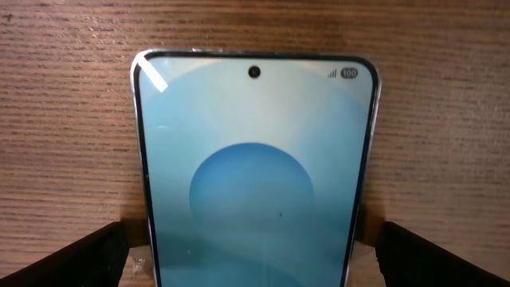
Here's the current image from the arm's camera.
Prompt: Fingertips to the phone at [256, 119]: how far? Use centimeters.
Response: Around 4.5 centimeters to the phone at [256, 119].

